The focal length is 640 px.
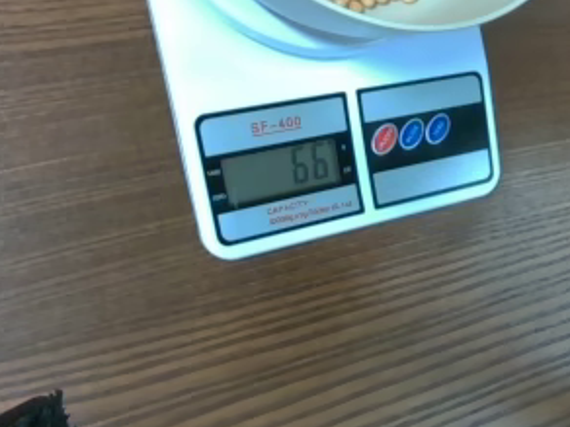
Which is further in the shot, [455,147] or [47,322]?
[455,147]

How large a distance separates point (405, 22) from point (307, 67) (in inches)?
1.85

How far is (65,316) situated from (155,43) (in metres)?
0.120

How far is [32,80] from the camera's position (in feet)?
0.885

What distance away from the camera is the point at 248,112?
0.270 meters

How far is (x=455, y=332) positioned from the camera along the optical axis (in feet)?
1.045

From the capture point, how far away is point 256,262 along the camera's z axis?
0.958ft

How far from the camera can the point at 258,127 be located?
0.271m

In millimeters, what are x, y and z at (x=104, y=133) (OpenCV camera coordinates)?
(-73, -33, 277)

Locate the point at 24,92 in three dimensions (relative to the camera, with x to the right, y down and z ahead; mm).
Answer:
(-102, -48, 269)

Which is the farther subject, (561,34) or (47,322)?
(561,34)

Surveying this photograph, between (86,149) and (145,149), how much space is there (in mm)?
23

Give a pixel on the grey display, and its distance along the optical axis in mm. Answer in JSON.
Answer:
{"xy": [285, 164], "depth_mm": 278}

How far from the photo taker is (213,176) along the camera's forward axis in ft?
0.882

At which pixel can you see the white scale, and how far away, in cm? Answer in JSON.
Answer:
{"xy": [449, 186], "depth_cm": 30.3}

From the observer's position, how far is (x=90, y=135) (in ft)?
0.902

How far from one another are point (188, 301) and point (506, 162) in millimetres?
178

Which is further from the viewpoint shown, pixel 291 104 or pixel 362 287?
pixel 362 287

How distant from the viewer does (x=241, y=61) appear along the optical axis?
267 millimetres
